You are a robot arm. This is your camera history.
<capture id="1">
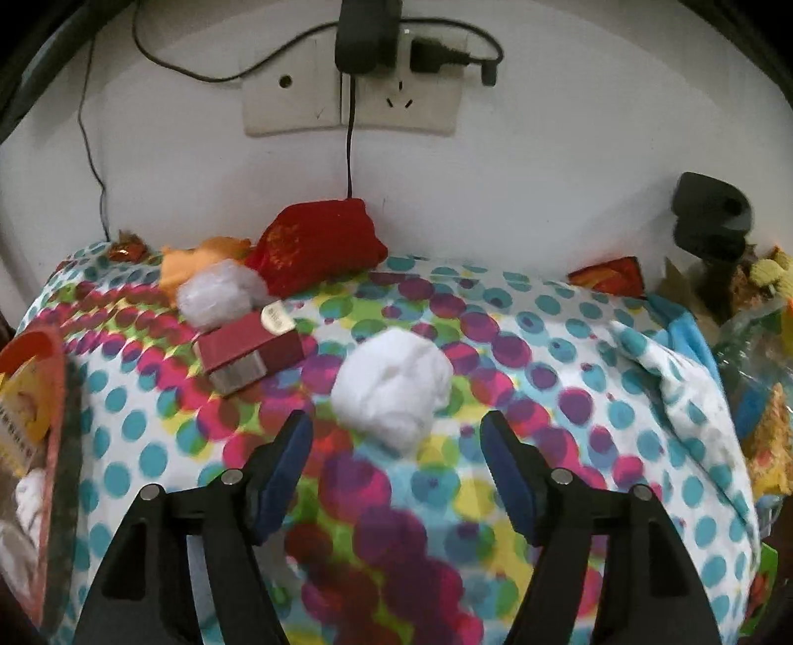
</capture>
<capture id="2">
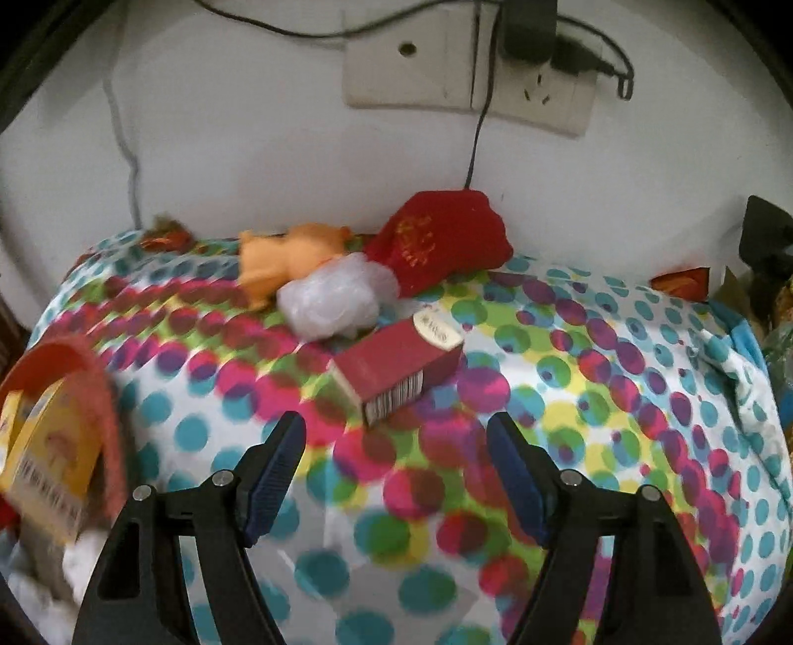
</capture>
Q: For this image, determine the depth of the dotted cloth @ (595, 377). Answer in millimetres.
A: 162
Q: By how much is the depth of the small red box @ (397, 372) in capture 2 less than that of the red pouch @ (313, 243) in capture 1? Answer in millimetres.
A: 69
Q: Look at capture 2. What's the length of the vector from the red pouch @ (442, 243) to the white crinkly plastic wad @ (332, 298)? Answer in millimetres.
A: 77
